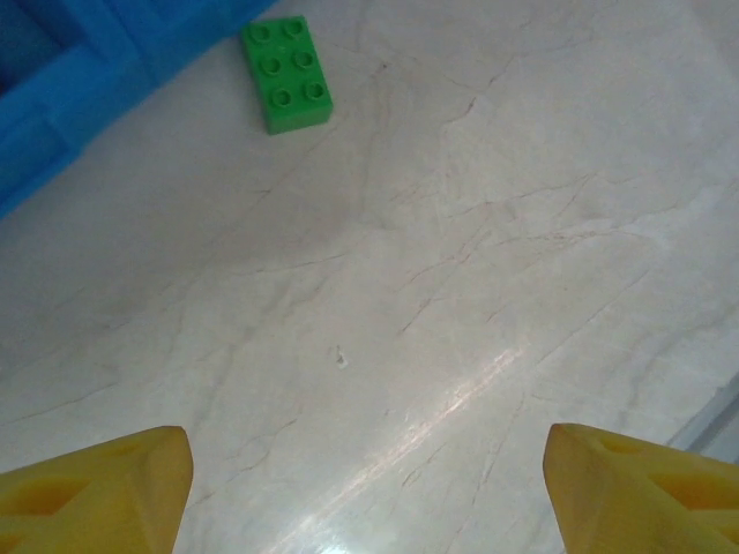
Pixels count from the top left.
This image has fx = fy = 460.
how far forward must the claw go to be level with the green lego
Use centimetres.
17.2cm.
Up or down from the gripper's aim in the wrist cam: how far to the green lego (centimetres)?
Up by 7.4cm.
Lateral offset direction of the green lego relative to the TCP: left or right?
Left.
